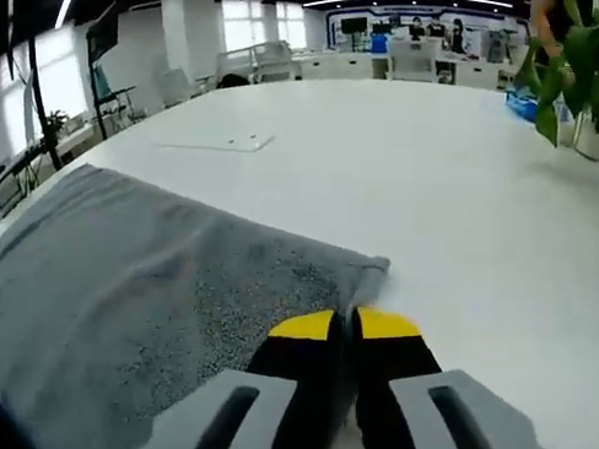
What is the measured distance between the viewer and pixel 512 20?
10.033 ft

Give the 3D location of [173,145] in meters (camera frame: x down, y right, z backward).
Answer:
(-0.136, -0.235, -0.422)

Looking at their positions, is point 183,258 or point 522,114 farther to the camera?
point 522,114

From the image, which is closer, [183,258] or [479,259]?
[479,259]

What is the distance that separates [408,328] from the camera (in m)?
0.09

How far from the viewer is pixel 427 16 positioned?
13.741 feet

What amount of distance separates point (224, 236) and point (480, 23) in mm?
7181

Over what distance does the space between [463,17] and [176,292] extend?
23.636 feet

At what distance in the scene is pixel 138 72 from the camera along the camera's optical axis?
11.428 ft

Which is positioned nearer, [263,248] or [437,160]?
[263,248]

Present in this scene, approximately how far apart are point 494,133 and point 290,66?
2.69 meters

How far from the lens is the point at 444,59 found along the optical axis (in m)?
1.72

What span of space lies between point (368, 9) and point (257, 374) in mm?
7320

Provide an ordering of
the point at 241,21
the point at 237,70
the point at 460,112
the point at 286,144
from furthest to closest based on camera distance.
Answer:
the point at 241,21 > the point at 237,70 > the point at 460,112 > the point at 286,144

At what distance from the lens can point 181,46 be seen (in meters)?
3.29

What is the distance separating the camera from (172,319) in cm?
14.0

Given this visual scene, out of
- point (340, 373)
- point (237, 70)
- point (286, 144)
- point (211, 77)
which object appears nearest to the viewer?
point (340, 373)

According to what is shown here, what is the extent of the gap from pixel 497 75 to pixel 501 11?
197.56 inches

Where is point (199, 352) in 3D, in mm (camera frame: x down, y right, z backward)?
(70, -56, -122)

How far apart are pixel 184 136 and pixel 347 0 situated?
711.4 centimetres

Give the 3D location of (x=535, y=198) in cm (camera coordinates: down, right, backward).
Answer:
(-1.8, 21.6, -16.6)

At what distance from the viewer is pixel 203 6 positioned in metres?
3.16

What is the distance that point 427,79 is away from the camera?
1.86 m
